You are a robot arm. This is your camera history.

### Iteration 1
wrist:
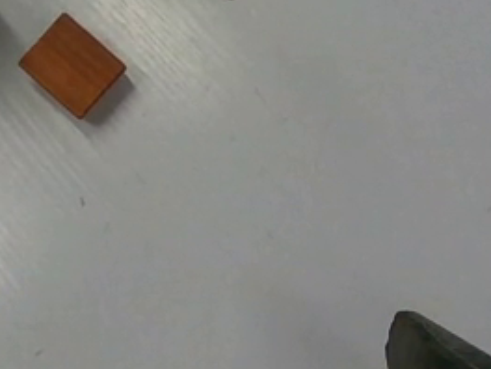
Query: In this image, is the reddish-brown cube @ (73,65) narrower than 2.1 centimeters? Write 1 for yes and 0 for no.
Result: 0

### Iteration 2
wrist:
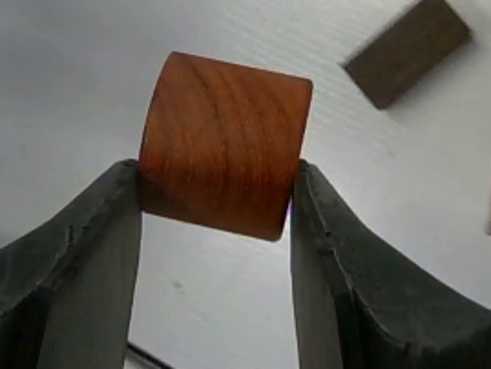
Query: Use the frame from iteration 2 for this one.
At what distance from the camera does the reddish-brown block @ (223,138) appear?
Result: 14.5 centimeters
